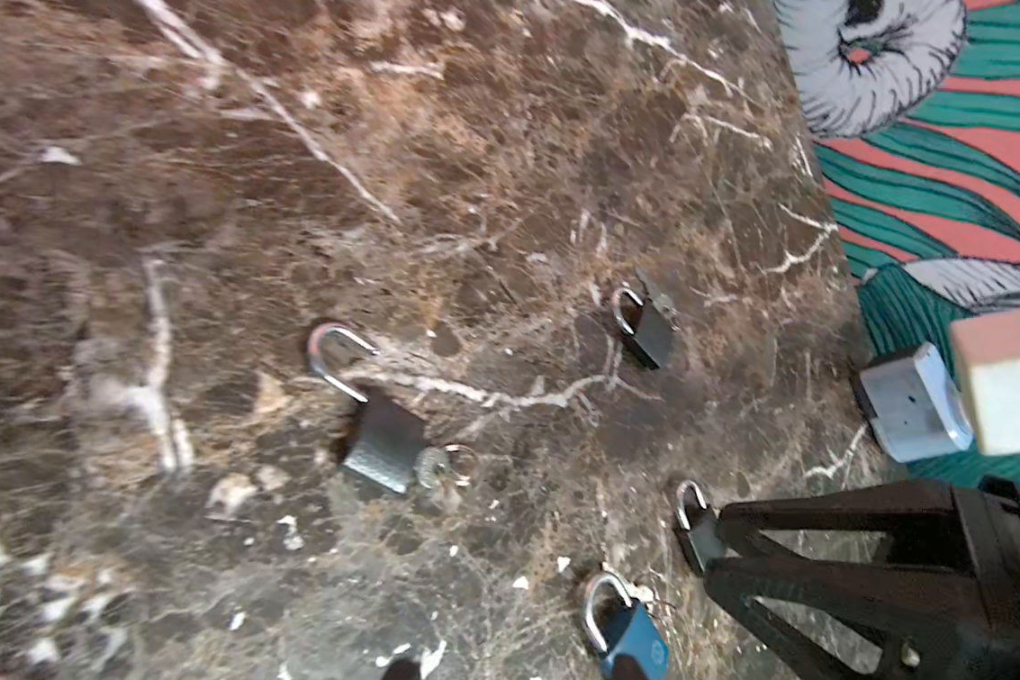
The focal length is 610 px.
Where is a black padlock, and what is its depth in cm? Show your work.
Pixel: (645, 329)
Edge pixels: (613, 298), (669, 358)
Size in the image = √((669 - 613)² + (358 - 298)²) = 82 px
Real size ≈ 4.9 cm
Distance from the camera = focal length · real size / size in the image = 610 · 4.9 / 82 = 36.5 cm
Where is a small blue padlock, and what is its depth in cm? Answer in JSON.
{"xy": [627, 633], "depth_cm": 30.1}
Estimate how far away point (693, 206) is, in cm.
45.3
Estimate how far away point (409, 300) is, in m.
0.280
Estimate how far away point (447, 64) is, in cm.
32.6
